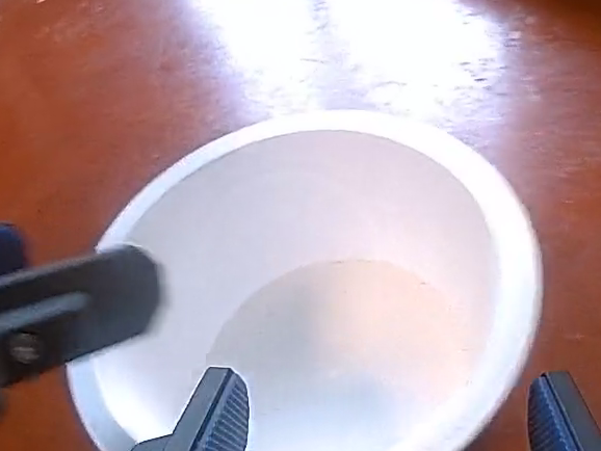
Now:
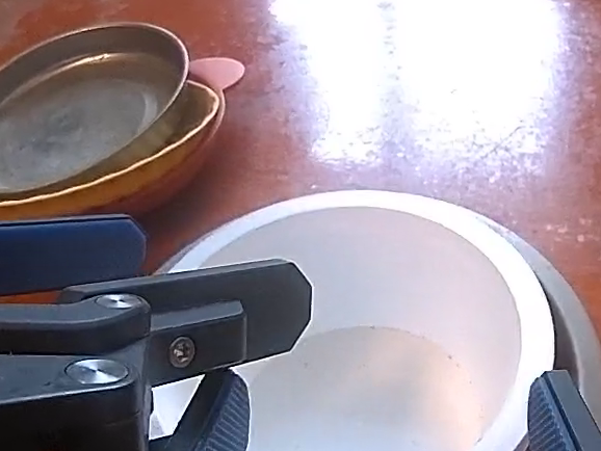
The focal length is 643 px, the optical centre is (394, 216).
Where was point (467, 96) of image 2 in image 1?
hidden
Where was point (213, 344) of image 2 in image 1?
on the gripper
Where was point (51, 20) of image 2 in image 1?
out of view
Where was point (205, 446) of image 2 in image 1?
on the gripper
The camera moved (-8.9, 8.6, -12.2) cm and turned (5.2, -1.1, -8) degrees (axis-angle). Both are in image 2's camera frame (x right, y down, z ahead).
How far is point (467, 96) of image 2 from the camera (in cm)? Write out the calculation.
Match in image 1: hidden, so can't triangulate
Depth by eye ≈ 34.1 cm
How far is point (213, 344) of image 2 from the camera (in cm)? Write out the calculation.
Match in image 1: it moves with the camera, so can't triangulate
Depth by eye ≈ 10.4 cm
